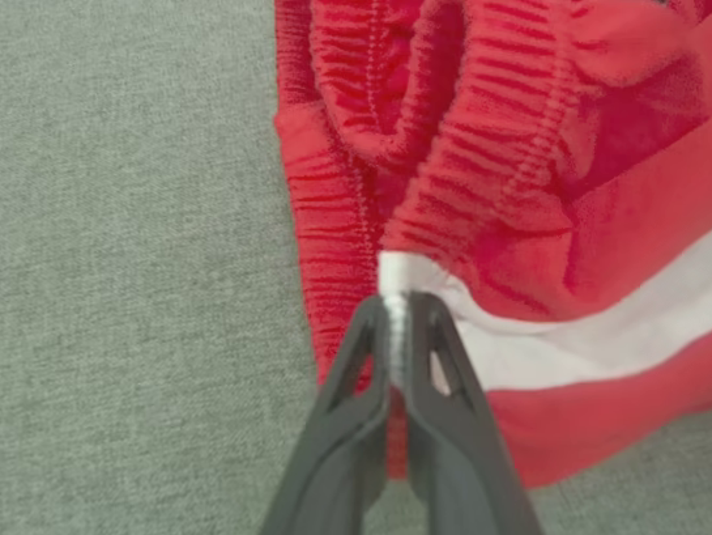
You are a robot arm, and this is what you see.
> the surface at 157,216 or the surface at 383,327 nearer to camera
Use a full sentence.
For the surface at 157,216 versus the surface at 383,327, closer to the camera is the surface at 383,327.
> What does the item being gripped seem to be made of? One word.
Fabric
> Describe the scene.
A dark two-fingered gripper is pinching the edge of a piece of red cloth with a white stripe and gathered, elastic-looking bands. The cloth lies crumpled on a plain grey-green woven surface, which is empty on the left side.
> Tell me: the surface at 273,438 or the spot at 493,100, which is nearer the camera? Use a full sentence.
Between the surface at 273,438 and the spot at 493,100, the one closer to the camera is the spot at 493,100.
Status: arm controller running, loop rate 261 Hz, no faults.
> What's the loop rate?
The loop rate is 261 Hz.
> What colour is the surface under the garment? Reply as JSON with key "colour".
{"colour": "grey-green"}
